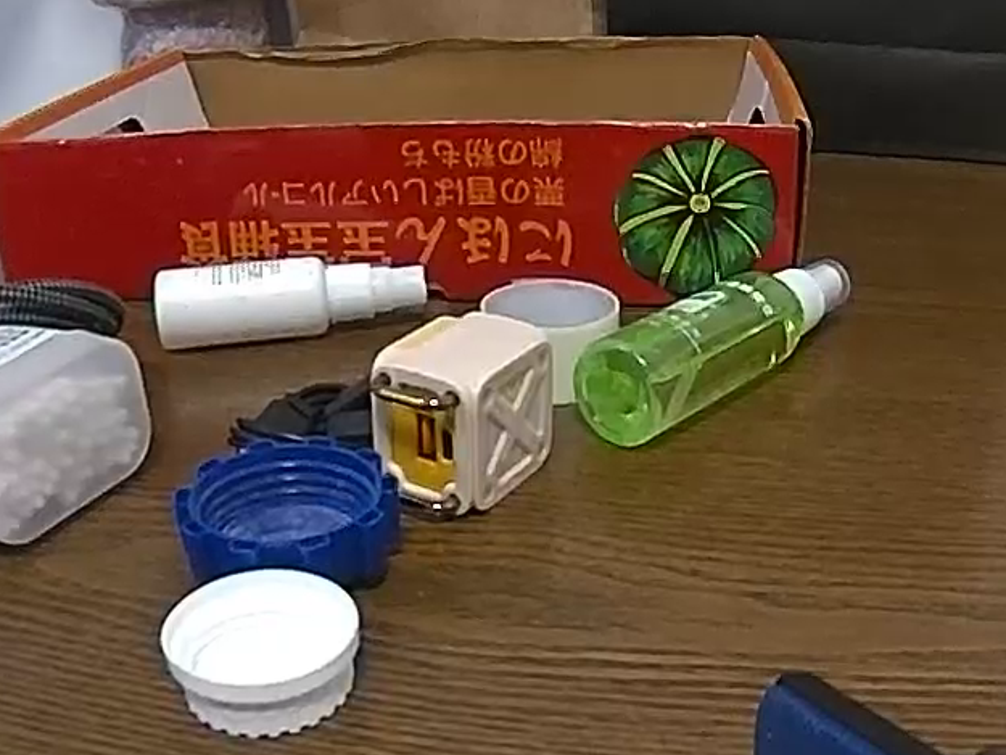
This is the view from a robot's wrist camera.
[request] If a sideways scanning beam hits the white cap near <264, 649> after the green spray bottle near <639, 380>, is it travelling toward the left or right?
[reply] left
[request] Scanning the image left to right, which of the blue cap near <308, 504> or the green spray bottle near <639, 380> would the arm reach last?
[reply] the green spray bottle
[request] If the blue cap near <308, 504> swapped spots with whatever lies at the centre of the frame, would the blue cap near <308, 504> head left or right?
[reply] right
